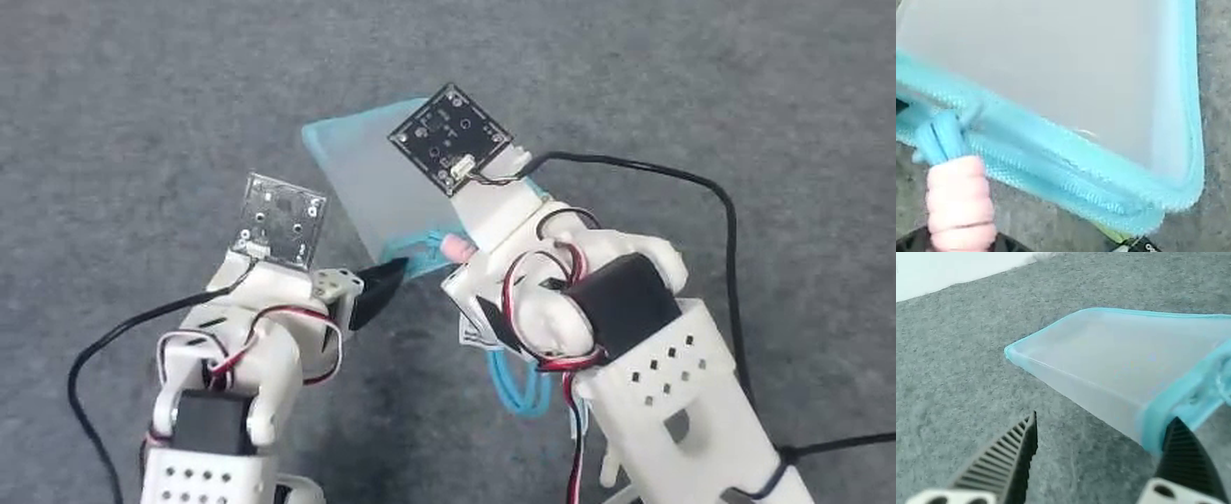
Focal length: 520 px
pixel (1198, 73) distance from lens: 29 cm
real distance pixel (1198, 73) to pixel (1099, 98): 6 cm
distance from pixel (930, 20) to pixel (1116, 167): 11 cm
further back: pixel (915, 171) or pixel (1116, 167): pixel (915, 171)
pixel (1063, 237) / pixel (915, 171) distance: 9 cm
pixel (930, 20) depth: 24 cm
pixel (1099, 98) z-depth: 26 cm
lens-to-pixel (959, 189) distance: 12 cm
